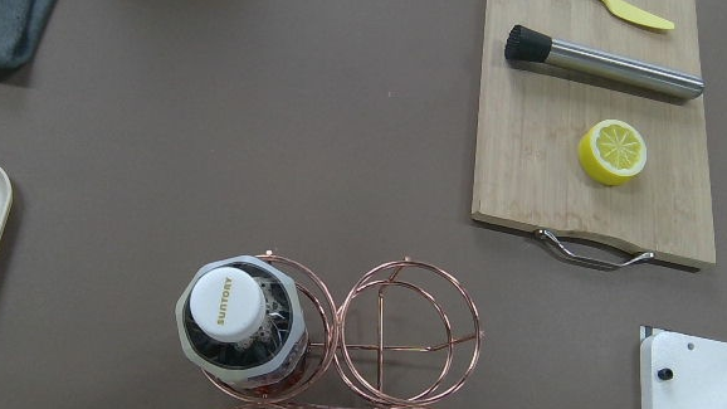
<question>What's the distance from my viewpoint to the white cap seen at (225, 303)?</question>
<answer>~27.3 cm.</answer>
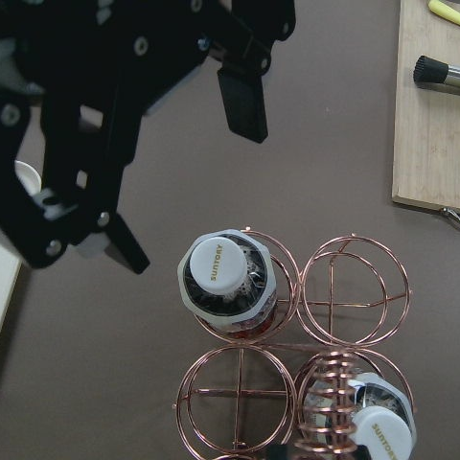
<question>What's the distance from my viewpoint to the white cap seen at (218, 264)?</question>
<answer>~27.5 cm.</answer>
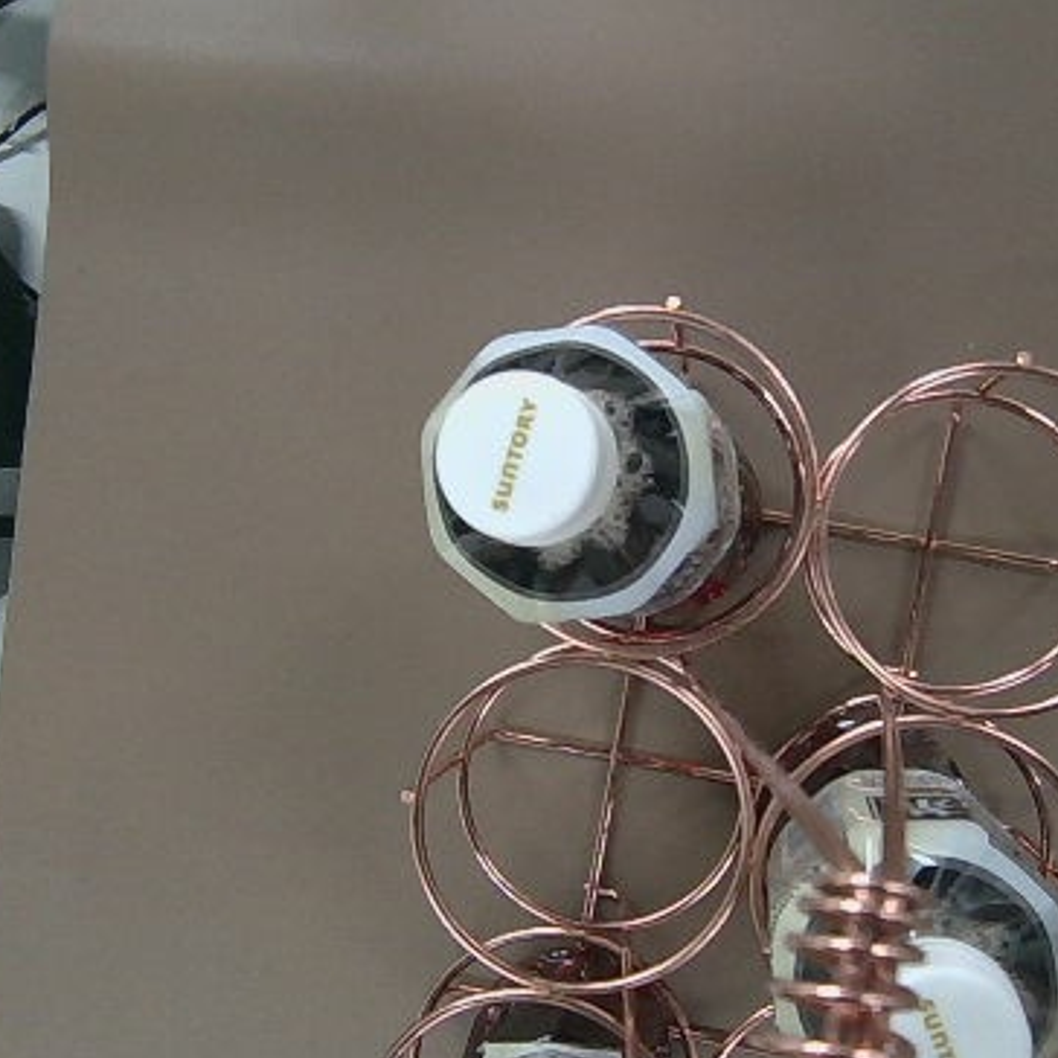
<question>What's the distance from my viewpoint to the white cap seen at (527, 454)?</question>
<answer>~26.3 cm.</answer>
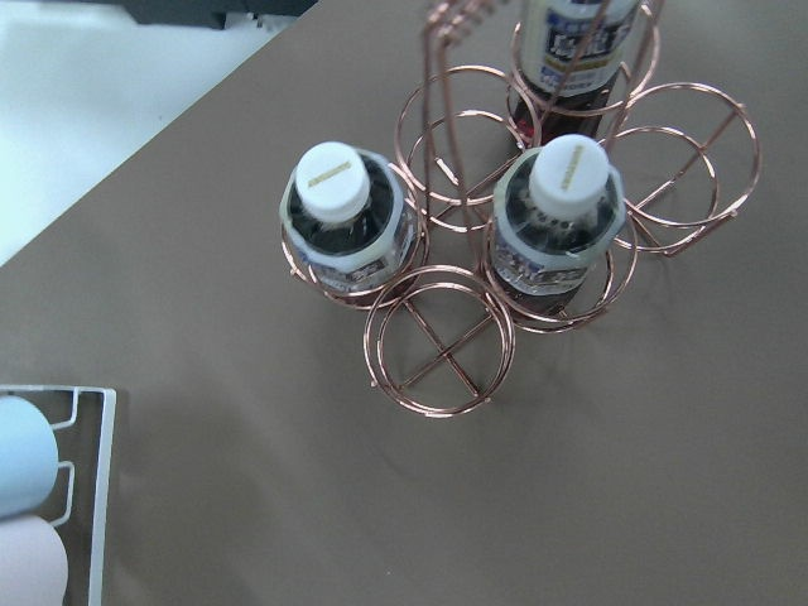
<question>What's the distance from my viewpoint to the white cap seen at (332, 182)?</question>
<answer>~29.4 cm.</answer>
